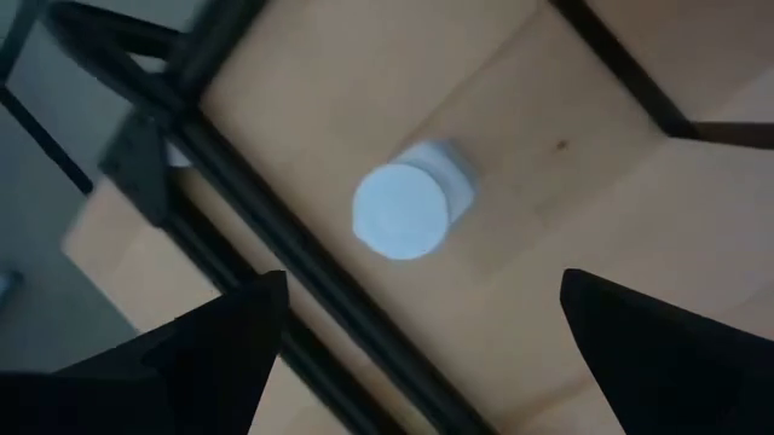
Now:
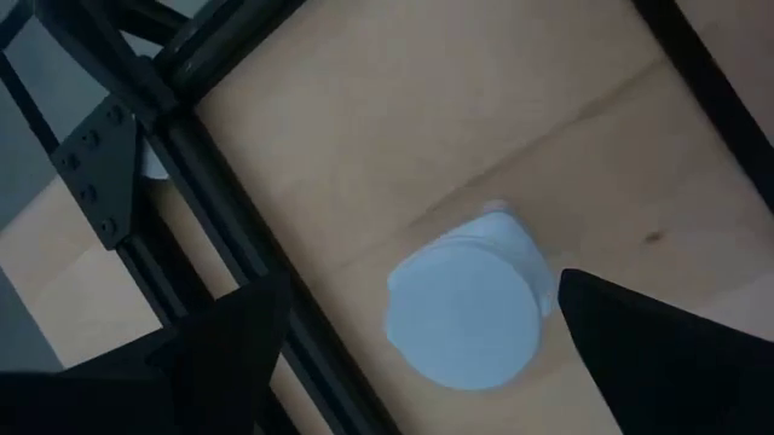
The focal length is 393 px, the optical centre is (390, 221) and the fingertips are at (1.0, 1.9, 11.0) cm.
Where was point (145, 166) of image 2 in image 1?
[169, 158]
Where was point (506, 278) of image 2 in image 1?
[423, 182]
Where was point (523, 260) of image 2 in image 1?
[440, 171]
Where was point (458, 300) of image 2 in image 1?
[397, 202]
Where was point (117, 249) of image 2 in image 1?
[163, 226]
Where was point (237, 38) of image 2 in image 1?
[220, 43]
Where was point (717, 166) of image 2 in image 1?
[600, 84]
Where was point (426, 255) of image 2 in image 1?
[375, 176]
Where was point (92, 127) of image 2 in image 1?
[125, 136]
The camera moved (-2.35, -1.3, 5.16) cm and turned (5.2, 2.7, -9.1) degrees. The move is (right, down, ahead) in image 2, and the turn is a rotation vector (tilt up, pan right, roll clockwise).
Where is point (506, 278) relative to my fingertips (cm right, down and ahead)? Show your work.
Match in image 1: (423, 182)
Lens distortion: small
Corrected for the turn = (423, 182) rotated by (-5.2, -2.7, 9.1) degrees = (407, 222)
Shift in x = 407 - 506 = -99 px
Pixels from centre = 407 - 390 = 17 px
Depth = (focal length * move right - pixels from centre * move ahead) / shift = (393 * (-2.35) - 17 * 5.16) / (-99) = (-923.55 - 87.72) / (-99) = -1011.27 / (-99) = 10.2 cm
Right of the camera = (x - centre x) * depth / focal length = (506 - 390) * 10.2 / 393 = 3.0 cm
Down from the camera = (y - centre y) * depth / focal length = (278 - 221) * 10.2 / 393 = 1.5 cm
From the fingertips = (right, down, depth) - fingertips = (3.0, 1.5, 10.2) - (1.0, 1.9, 11.0) = (2.0, -0.4, -0.8) cm
Is that point where the fingertips would close? maybe
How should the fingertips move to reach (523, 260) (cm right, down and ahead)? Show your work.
Match in image 1: (440, 171)
Lens distortion: small
Corrected for the turn = (440, 171) rotated by (-5.2, -2.7, 9.1) degrees = (425, 214)
Shift in x = 425 - 523 = -98 px
Pixels from centre = 425 - 390 = 35 px
Depth = (focal length * move right - pixels from centre * move ahead) / shift = (393 * (-2.35) - 35 * 5.16) / (-98) = (-923.55 - 180.6) / (-98) = -1104.15 / (-98) = 11.3 cm
Right of the camera = (x - centre x) * depth / focal length = (523 - 390) * 11.3 / 393 = 3.8 cm
Down from the camera = (y - centre y) * depth / focal length = (260 - 221) * 11.3 / 393 = 1.1 cm
From the fingertips = (right, down, depth) - fingertips = (3.8, 1.1, 11.3) - (1.0, 1.9, 11.0) = (2.8, -0.8, 0.3) cm
Is that point where the fingertips would close? maybe
